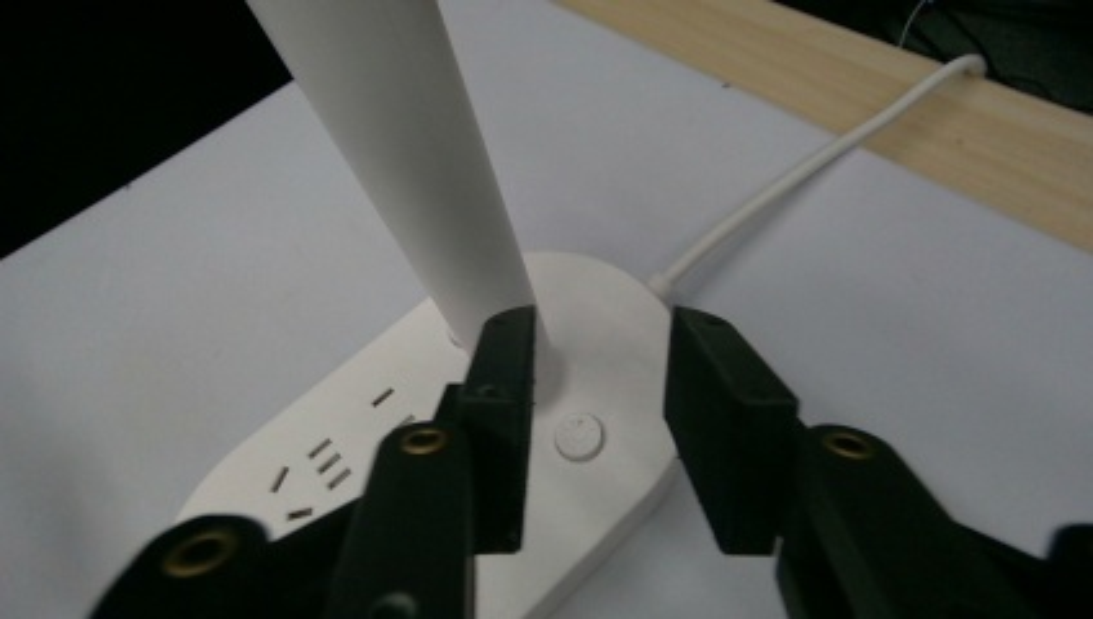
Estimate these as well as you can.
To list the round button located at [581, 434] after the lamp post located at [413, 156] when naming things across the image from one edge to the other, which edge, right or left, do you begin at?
Left.
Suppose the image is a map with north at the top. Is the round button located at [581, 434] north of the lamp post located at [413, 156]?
No.
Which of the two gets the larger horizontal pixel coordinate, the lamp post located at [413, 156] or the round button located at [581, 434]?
The round button.
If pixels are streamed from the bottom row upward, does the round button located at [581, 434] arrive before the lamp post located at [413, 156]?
Yes.
